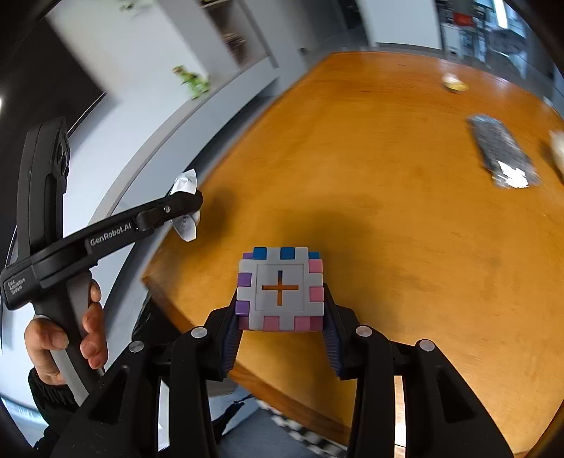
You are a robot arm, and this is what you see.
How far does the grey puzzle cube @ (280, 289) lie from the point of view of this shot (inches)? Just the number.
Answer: 3.8
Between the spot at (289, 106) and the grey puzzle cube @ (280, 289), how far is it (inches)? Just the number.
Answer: 13.5
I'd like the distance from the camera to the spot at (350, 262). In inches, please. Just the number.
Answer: 6.5
